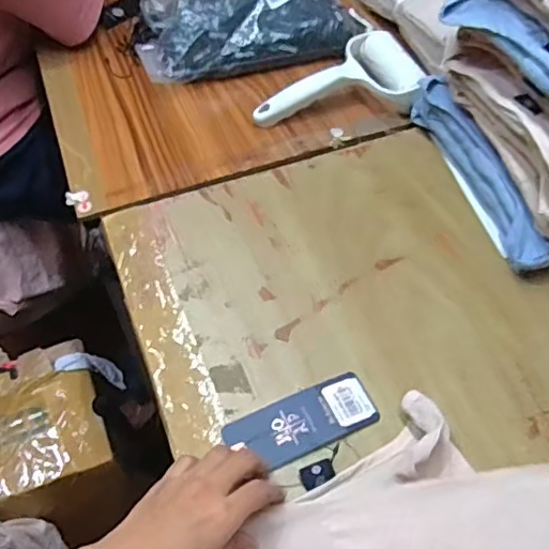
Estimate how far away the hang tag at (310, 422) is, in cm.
48.0
